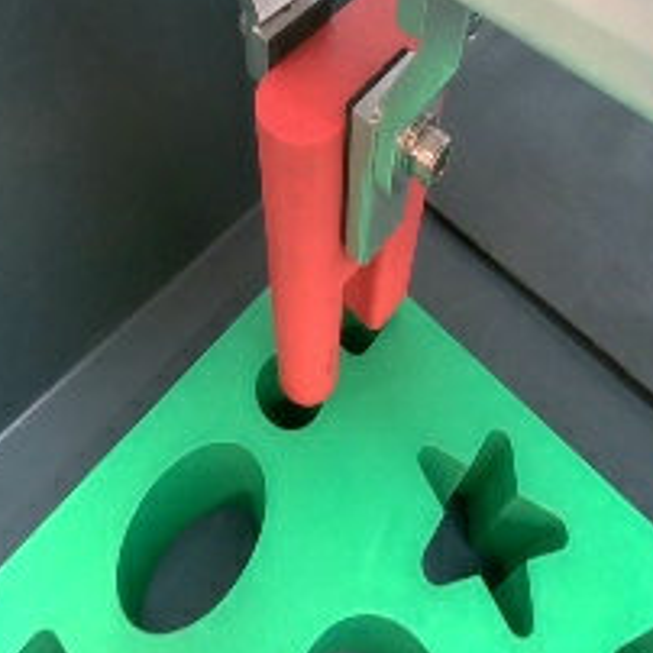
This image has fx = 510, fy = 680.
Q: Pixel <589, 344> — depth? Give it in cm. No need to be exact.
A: about 29 centimeters
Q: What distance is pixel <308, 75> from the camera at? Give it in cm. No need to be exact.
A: about 12 centimeters
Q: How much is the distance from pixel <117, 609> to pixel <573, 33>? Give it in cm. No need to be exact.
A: about 16 centimeters
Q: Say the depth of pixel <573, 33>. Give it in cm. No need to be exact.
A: about 7 centimeters
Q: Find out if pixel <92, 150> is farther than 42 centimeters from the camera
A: no
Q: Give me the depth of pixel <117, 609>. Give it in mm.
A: about 156 millimeters
